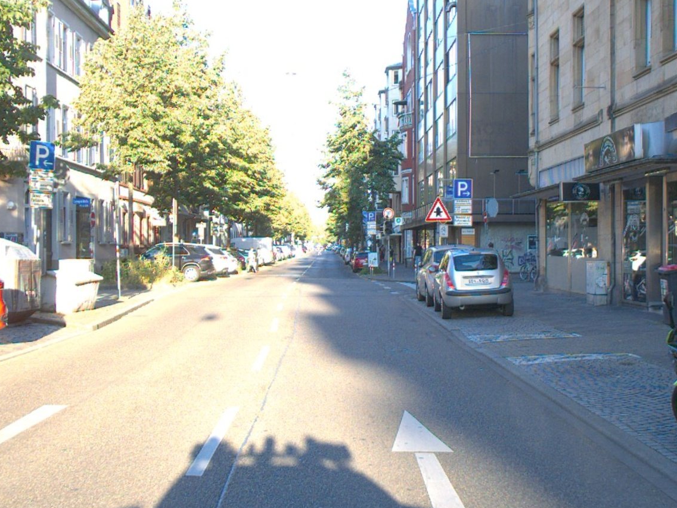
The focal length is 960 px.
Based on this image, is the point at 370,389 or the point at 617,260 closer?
the point at 370,389

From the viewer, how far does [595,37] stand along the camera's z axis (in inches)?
994

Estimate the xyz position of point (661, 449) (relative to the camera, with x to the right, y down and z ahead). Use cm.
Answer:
(253, 146, 752)

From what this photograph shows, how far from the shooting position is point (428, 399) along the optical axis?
1023cm

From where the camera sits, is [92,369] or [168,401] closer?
[168,401]

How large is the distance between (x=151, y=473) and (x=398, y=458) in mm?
1837

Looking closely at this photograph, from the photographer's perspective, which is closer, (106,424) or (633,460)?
(633,460)

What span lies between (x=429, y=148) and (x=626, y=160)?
161 feet

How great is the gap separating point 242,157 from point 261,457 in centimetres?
6043

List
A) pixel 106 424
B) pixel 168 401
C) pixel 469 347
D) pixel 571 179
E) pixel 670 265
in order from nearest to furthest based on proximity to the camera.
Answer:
pixel 106 424 < pixel 168 401 < pixel 469 347 < pixel 670 265 < pixel 571 179

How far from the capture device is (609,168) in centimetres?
2074

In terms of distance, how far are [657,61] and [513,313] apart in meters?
6.11

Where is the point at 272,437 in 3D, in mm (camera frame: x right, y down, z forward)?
(-556, 1479, 8147)

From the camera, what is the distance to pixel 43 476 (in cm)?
664

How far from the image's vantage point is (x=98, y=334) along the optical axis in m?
18.0

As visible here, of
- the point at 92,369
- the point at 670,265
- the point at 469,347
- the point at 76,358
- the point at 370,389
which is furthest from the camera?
the point at 670,265

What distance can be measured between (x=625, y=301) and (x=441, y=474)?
683 inches

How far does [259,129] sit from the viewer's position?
7569 cm

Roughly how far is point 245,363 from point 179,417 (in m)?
4.34

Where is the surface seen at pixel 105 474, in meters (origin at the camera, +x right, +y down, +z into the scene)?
(-1.63, 1.47, 6.72)

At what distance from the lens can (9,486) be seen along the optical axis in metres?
6.35

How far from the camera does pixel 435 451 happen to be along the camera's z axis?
24.7 feet

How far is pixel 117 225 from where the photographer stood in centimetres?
5806
